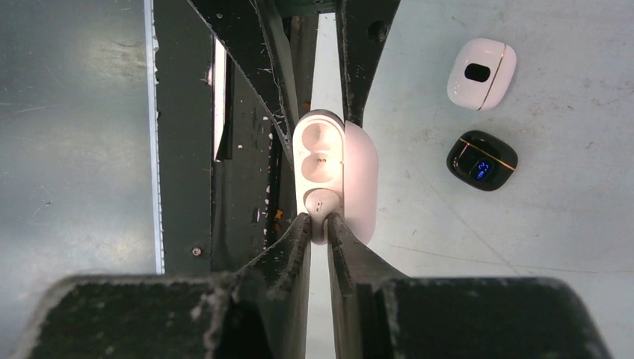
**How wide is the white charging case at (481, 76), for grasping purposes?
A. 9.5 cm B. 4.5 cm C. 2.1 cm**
B

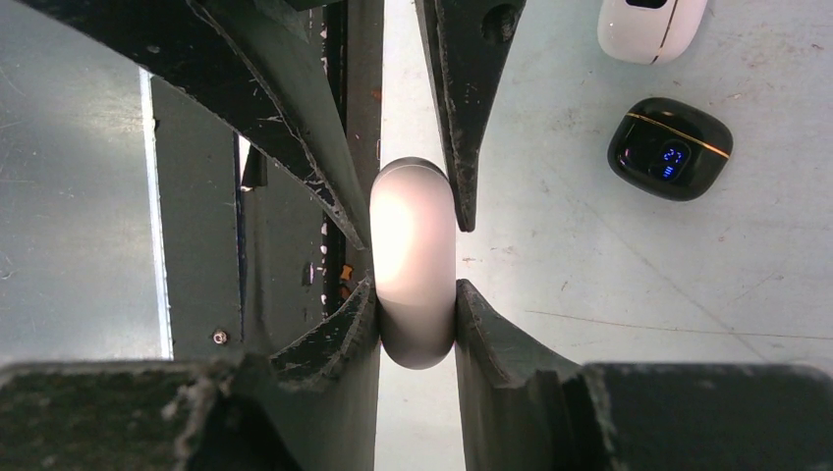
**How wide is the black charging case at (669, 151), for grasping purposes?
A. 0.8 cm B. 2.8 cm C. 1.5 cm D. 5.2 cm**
D

